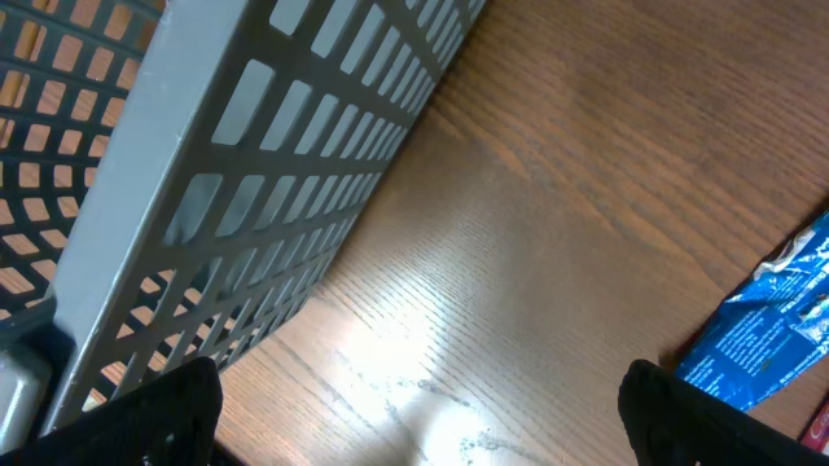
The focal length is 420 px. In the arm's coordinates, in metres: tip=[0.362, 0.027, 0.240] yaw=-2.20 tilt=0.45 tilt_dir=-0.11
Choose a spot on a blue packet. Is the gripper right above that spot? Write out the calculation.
Blue packet: at (764, 341)
Going straight down, the gripper lands at: (488, 254)
Error right in the picture ≈ 0.184 m
Error up in the picture ≈ -0.047 m
Picture right, in the arm's axes = (cos(yaw), sin(yaw)) = (cos(-2.20), sin(-2.20)) = (-0.589, -0.808)
Picture up, in the arm's axes = (-sin(yaw), cos(yaw)) = (0.808, -0.589)
Move = error right × picture right + error up × picture up = 0.184 × (-0.589, -0.808) + (-0.047) × (0.808, -0.589) = (-0.146, -0.121) m
Goal = tip + move = (0.362, 0.027) + (-0.146, -0.121) = (0.216, -0.094) m
Length of the move = √((-0.146)² + (-0.121)²) = 0.190 m
Lined up (within 0.02 m)? 0.190 ≥ 0.02, so no
